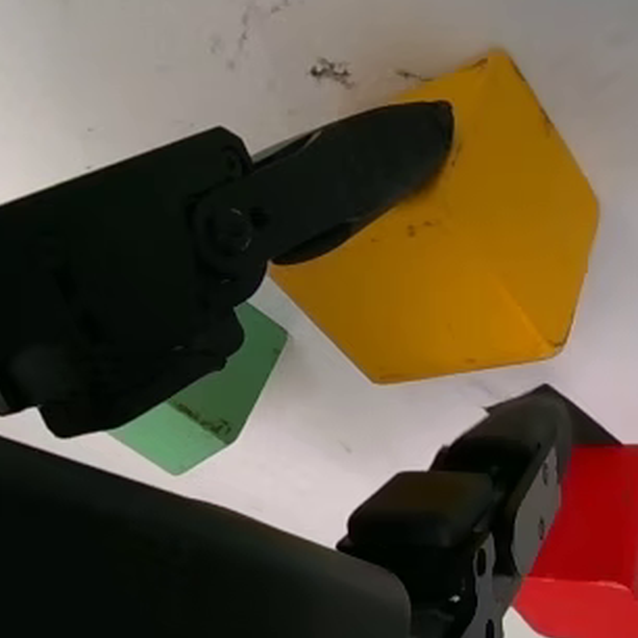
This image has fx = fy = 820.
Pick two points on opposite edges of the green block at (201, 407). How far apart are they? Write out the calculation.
Real span ~ 6.4 cm
Endpoints: (147, 460), (284, 328)
Span in pixels = sqrt((284 - 147)**2 + (460 - 328)**2) = 190 px
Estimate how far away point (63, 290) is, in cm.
8.4
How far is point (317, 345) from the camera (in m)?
0.279
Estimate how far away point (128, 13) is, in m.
0.197
